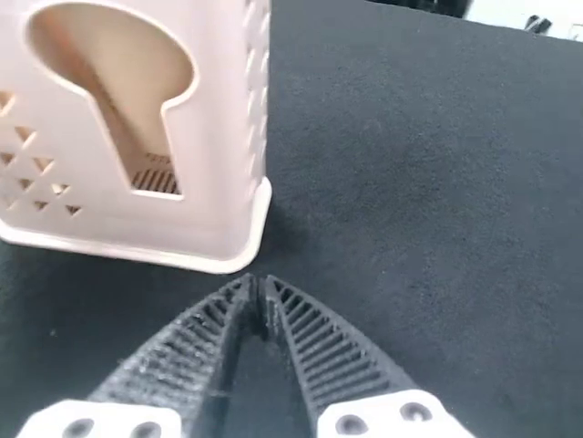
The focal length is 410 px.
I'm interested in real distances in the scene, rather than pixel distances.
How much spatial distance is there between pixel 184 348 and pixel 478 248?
18.3 cm

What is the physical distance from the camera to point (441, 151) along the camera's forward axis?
0.268 metres

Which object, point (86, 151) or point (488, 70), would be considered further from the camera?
point (488, 70)

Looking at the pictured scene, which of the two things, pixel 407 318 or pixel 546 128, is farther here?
pixel 546 128

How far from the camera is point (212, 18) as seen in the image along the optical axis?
4.13 inches

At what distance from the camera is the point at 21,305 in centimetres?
19.7

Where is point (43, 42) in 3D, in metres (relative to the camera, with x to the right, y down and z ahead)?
(-0.070, -0.049, 0.119)

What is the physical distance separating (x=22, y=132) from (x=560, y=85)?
35.3 centimetres

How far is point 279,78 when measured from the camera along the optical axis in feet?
1.007

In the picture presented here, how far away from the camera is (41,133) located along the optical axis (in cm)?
14.6

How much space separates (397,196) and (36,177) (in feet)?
0.601

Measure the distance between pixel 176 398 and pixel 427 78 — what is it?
30.0 centimetres

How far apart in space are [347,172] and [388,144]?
0.128 feet

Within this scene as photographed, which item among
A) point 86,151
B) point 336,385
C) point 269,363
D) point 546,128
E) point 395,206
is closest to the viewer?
point 336,385

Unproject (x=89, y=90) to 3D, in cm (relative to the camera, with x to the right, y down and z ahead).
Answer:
(-6.6, -4.1, 13.9)

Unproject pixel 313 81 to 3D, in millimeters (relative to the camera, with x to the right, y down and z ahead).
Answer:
(20, -98, 306)

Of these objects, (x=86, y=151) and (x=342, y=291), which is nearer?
(x=86, y=151)

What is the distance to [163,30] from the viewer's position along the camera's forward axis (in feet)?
0.354

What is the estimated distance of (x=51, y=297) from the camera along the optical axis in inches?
7.86

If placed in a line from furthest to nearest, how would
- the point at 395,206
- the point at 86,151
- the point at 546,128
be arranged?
1. the point at 546,128
2. the point at 395,206
3. the point at 86,151

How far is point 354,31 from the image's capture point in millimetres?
348

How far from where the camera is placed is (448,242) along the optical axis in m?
0.227

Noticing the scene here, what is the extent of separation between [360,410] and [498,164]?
233 mm
